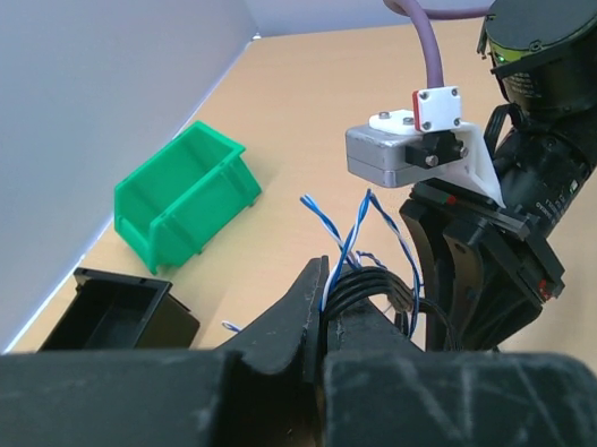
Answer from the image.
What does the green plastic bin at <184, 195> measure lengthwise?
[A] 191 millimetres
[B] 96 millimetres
[A] 191 millimetres
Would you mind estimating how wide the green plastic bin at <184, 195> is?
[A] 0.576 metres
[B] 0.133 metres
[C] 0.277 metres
[B] 0.133 metres
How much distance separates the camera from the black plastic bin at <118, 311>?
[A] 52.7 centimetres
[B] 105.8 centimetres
[A] 52.7 centimetres
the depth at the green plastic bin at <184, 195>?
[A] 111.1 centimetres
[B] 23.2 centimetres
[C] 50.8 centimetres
[C] 50.8 centimetres
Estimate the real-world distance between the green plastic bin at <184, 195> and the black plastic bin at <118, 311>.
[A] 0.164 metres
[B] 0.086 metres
[A] 0.164 metres
